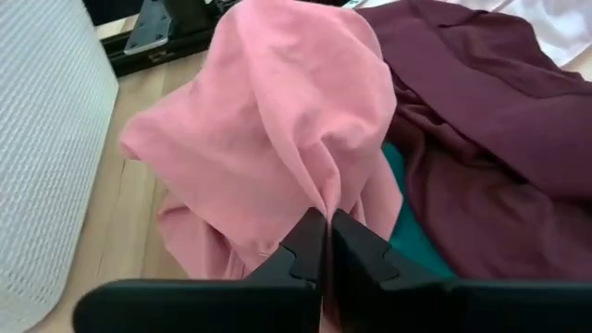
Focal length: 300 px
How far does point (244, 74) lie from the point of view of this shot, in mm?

116 mm

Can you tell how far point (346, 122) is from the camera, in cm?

11.1 cm

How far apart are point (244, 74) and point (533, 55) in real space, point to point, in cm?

19.0 cm

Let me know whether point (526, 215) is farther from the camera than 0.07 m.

yes

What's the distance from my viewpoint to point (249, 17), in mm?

120 mm

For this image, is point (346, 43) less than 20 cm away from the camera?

yes

